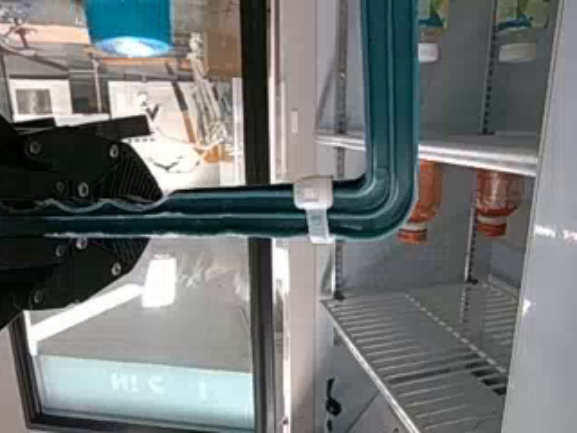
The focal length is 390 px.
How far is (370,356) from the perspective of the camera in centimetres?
53.8

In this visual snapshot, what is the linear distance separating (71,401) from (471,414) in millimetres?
772

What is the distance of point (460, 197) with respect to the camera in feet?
2.40

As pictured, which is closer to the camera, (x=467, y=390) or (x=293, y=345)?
(x=467, y=390)

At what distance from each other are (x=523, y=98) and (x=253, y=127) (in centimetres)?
44.1

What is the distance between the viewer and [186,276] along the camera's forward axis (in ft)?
2.38

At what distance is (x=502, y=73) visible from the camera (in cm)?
63.9

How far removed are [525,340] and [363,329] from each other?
452 mm

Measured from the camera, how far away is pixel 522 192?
0.53m

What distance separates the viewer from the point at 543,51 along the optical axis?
588mm

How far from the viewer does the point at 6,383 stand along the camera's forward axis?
1.16m

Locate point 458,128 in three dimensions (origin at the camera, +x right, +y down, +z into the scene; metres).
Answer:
(0.288, -0.149, 0.661)

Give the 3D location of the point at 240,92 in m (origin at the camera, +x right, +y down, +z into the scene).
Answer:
(-0.082, -0.211, 0.663)

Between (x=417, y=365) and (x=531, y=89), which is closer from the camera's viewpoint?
(x=417, y=365)

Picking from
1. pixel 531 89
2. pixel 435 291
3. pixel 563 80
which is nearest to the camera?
pixel 563 80

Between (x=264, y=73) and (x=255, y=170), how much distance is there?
151mm

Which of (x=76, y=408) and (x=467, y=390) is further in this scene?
(x=76, y=408)

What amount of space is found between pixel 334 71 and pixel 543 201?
498mm

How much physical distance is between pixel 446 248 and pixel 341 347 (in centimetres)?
27.5

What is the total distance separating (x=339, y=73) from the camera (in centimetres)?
60.9

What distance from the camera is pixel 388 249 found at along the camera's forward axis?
28.14 inches

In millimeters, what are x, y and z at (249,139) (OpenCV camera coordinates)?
(-62, -122, 621)

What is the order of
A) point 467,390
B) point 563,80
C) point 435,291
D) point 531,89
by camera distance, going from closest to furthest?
1. point 563,80
2. point 467,390
3. point 531,89
4. point 435,291
